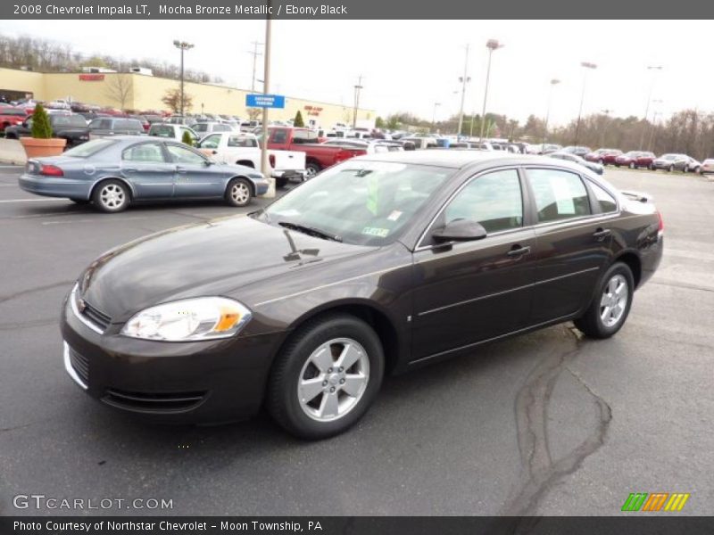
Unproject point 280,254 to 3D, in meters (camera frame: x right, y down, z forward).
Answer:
(-0.45, -0.08, 3.36)

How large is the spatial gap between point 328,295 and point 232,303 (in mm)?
524

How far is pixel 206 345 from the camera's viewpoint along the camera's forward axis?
9.10 feet

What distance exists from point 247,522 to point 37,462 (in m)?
1.17

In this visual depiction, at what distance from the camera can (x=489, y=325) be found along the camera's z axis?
13.1 ft

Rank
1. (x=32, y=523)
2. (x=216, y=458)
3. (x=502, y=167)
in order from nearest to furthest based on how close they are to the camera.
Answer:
1. (x=32, y=523)
2. (x=216, y=458)
3. (x=502, y=167)

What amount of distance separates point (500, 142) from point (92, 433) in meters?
49.8

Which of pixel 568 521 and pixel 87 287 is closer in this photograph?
pixel 568 521

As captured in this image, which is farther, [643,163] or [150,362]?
[643,163]

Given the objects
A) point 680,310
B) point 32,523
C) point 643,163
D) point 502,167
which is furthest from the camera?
point 643,163

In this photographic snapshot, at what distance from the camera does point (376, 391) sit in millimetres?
3434

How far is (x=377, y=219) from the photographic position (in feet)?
12.4

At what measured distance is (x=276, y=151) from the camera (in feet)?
56.2

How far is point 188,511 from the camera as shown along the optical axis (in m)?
2.61

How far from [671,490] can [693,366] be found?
2091 mm

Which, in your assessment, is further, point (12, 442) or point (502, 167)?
point (502, 167)

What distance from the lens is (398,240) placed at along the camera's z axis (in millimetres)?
3547

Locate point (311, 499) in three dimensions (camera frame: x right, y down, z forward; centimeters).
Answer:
(-22, 111, 273)

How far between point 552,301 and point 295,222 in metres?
2.08

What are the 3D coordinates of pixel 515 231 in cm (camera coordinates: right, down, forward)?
(114, -26, 412)

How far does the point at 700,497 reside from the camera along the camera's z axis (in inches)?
115

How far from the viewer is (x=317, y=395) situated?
3182 mm

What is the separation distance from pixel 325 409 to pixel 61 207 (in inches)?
398
